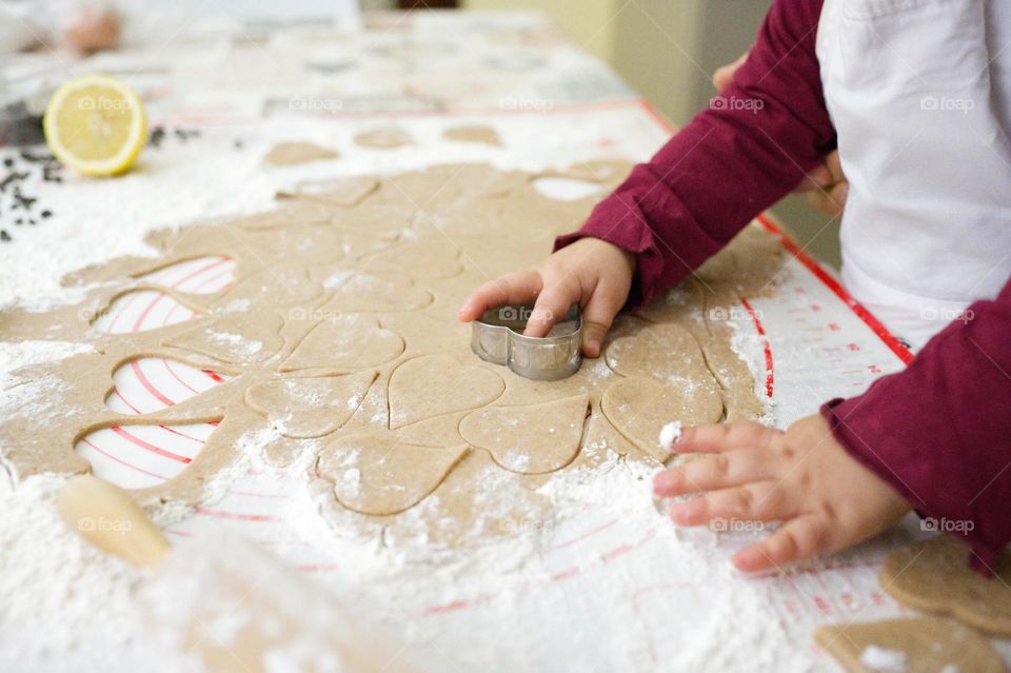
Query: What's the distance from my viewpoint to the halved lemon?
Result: 71.9 centimeters.
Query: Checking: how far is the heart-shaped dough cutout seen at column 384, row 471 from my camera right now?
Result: 43.1 centimeters.
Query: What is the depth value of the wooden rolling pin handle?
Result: 38.1 centimeters.
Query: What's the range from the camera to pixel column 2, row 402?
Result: 46.9 centimeters.
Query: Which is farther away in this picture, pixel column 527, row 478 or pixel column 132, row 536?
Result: Pixel column 527, row 478.
